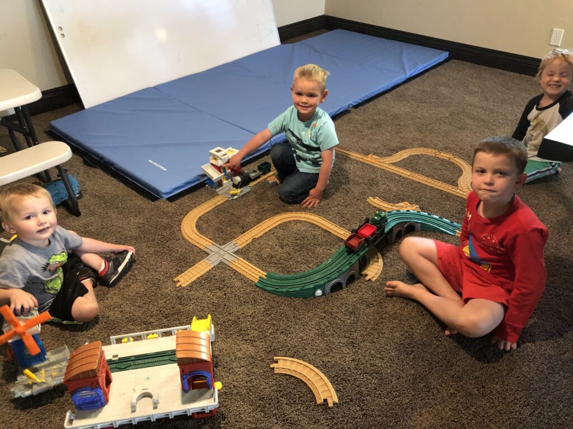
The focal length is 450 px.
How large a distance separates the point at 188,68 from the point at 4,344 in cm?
246

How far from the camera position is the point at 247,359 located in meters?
1.47

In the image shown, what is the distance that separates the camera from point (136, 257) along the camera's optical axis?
74.3 inches

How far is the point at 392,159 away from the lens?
252 centimetres

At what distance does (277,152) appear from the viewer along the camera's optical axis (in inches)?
87.4

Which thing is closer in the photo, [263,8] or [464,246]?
[464,246]

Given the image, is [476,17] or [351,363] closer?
[351,363]

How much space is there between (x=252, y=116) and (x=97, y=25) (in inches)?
47.9

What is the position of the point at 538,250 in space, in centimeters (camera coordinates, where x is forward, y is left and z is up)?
(135, -76, -11)

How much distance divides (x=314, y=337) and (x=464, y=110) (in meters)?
2.17

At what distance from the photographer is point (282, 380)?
141cm

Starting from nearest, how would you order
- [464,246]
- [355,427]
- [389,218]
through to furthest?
[355,427], [464,246], [389,218]

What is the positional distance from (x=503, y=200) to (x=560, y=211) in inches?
38.1

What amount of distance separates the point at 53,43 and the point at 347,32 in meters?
2.61

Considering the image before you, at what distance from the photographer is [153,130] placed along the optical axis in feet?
8.86

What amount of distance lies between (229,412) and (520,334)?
1.02 metres

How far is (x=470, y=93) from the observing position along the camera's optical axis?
129 inches

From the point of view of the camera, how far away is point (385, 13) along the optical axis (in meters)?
4.13

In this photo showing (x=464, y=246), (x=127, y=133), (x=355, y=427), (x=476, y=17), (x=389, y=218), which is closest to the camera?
(x=355, y=427)

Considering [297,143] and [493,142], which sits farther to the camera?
[297,143]

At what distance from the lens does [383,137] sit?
2734mm

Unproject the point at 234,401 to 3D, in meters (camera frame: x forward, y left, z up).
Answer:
(1.35, 0.16, -0.57)

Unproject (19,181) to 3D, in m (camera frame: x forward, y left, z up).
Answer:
(2.37, 1.42, 0.18)
